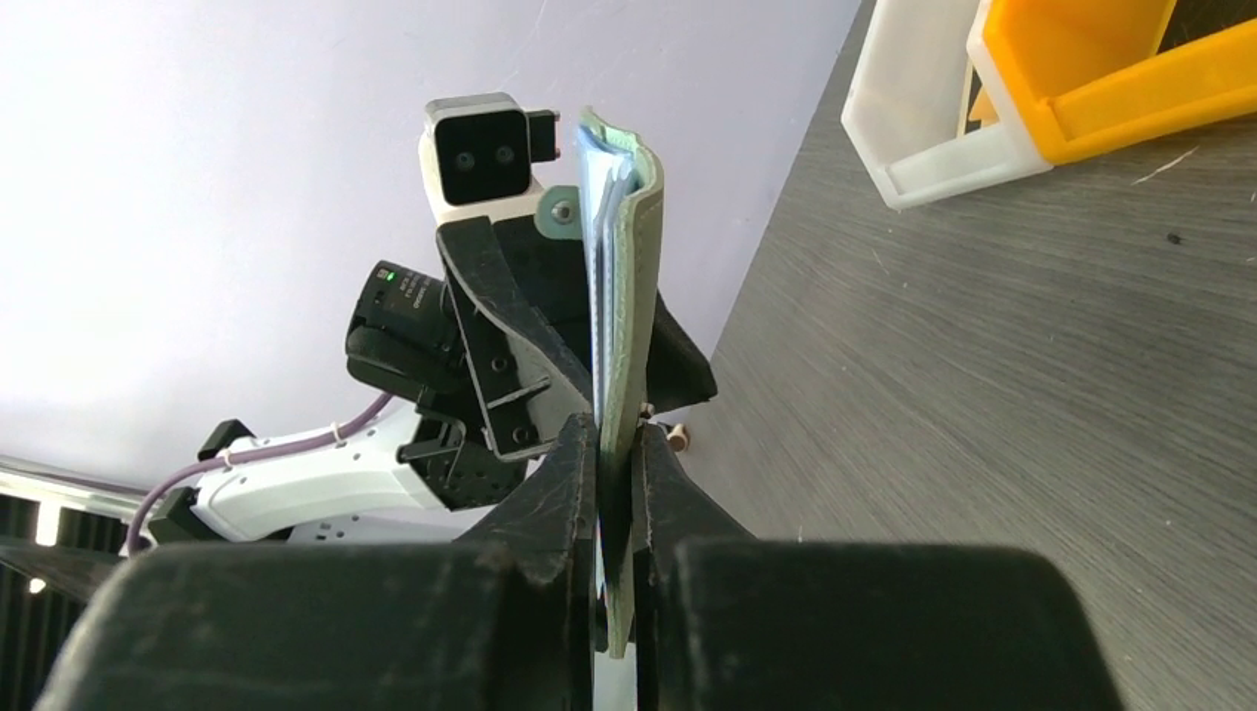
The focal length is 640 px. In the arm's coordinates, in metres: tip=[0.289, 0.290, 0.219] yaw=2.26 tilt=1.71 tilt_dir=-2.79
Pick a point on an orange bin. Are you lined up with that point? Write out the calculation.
Orange bin: at (1106, 95)
Going straight down, the gripper lands at: (1255, 649)
Offset right in the picture ≈ 0.124 m, ignoring height (the point only appears left of the landing spot because of the viewpoint)
Offset up in the picture ≈ 0.144 m
Picture right, in the arm's axes = (cos(yaw), sin(yaw)) = (cos(2.26), sin(2.26)) = (-0.636, 0.772)
Picture up, in the arm's axes = (-sin(yaw), cos(yaw)) = (-0.772, -0.636)
Move = offset right × picture right + offset up × picture up = 0.124 × (-0.636, 0.772) + 0.144 × (-0.772, -0.636) = (-0.190, 0.004) m
Goal = tip + move = (0.289, 0.290) + (-0.190, 0.004) = (0.099, 0.294) m
Length of the move = √((-0.190)² + 0.004²) = 0.190 m
Lined up (within 0.02 m)? 0.190 ≥ 0.02, so no
